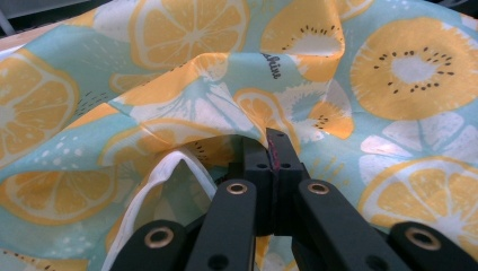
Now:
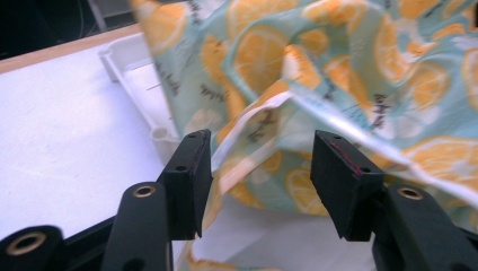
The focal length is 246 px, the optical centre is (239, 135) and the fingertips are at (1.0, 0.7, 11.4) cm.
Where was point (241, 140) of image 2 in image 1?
[94, 215]
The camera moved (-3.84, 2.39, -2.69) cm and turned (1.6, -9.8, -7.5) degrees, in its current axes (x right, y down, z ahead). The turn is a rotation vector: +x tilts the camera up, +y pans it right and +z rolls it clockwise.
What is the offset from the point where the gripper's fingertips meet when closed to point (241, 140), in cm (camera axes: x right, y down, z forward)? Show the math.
In image 1: (94, 215)
Lens distortion: small
Corrected for the turn = (94, 215) rotated by (-1.6, 9.8, 7.5) degrees = (136, 200)
Disparity in x = 136 - 241 = -105 px
Pixels from centre = 136 - 239 = -103 px
Depth = (focal length · move right - pixels from centre · move ahead) / disparity = (246 · (-3.84) - (-103) · (-2.69)) / (-105) = (-944.64 - 277.07) / (-105) = -1221.71 / (-105) = 11.6 cm
Right of the camera = (x - centre x) · depth / focal length = (241 - 239) · 11.6 / 246 = 0.1 cm
Down from the camera = (y - centre y) · depth / focal length = (140 - 135) · 11.6 / 246 = 0.2 cm
From the fingertips = (right, down, depth) - fingertips = (0.1, 0.2, 11.6) - (1.0, 0.7, 11.4) = (-0.9, -0.5, 0.2) cm
Would the fingertips close on that exact spot? yes
